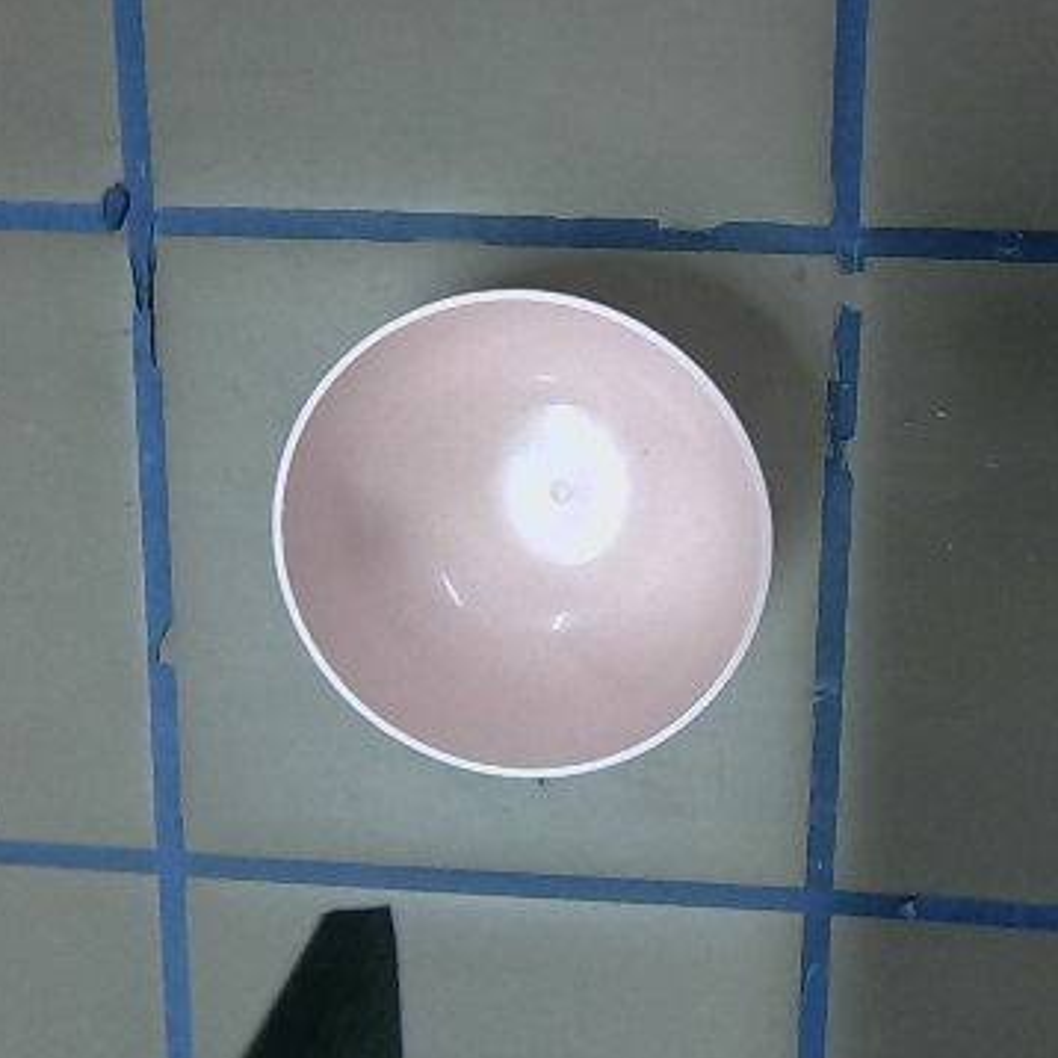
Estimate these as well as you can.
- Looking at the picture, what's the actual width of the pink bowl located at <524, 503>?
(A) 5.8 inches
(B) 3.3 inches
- (A)
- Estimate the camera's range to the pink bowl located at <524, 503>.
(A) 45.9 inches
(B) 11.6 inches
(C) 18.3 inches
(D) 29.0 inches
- (C)
